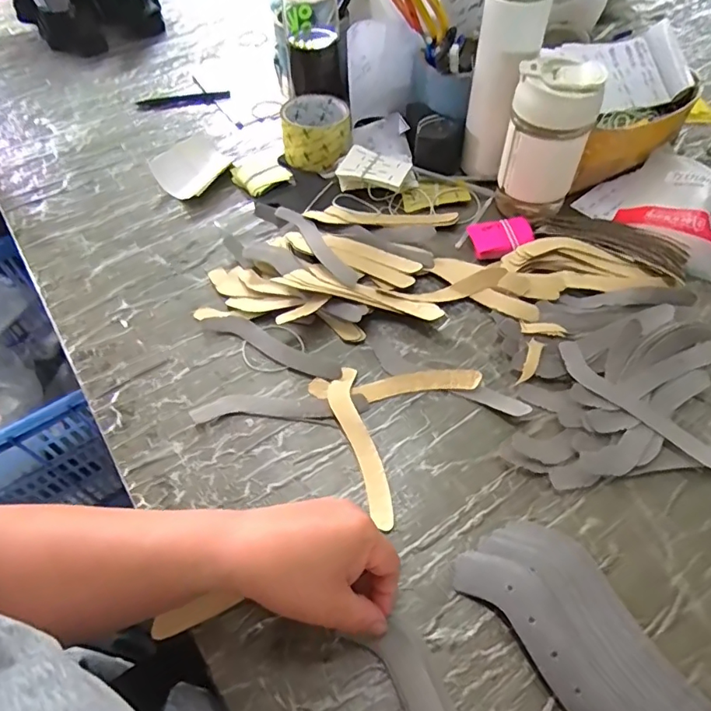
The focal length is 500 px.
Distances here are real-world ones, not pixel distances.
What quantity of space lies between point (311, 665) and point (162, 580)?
0.12 meters

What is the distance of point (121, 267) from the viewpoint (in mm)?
564

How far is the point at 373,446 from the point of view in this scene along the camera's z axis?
0.42m

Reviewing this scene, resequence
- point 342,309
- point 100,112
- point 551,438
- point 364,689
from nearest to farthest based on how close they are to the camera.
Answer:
point 364,689 < point 551,438 < point 342,309 < point 100,112

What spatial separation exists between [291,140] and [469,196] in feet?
0.77

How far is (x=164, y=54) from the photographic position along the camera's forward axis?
0.85 meters

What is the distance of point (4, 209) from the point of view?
635 millimetres

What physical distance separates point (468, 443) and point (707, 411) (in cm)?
21.0

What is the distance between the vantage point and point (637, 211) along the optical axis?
554mm

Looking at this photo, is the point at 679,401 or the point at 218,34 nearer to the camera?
the point at 679,401

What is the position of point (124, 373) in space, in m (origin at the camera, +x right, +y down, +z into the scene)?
(-0.221, 0.017, 0.481)

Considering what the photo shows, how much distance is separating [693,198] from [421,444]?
1.304 ft

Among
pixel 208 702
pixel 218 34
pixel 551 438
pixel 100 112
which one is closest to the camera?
pixel 208 702

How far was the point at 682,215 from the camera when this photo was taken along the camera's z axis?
1.731 feet

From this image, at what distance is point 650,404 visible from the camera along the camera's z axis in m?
0.43

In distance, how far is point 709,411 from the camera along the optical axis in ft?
1.43

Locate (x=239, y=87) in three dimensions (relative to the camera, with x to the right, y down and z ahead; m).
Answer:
(-0.180, -0.415, 0.778)

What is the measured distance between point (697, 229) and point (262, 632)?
0.56 metres

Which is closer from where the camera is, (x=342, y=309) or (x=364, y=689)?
(x=364, y=689)

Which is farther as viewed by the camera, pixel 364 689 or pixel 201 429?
pixel 201 429

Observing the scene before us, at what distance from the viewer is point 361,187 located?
0.61m

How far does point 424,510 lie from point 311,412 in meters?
0.13

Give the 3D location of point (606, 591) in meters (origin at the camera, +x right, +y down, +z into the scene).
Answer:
(0.177, 0.166, 0.354)
